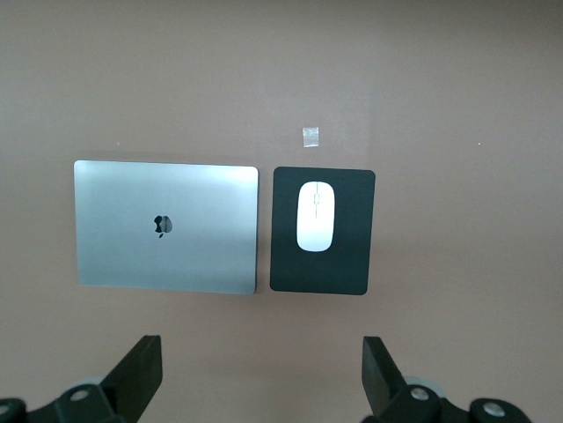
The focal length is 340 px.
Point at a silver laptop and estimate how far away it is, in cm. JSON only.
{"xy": [161, 225], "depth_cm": 55.8}
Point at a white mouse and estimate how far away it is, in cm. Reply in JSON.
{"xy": [315, 204], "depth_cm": 55.5}
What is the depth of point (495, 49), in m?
0.52
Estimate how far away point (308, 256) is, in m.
0.57
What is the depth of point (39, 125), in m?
0.56
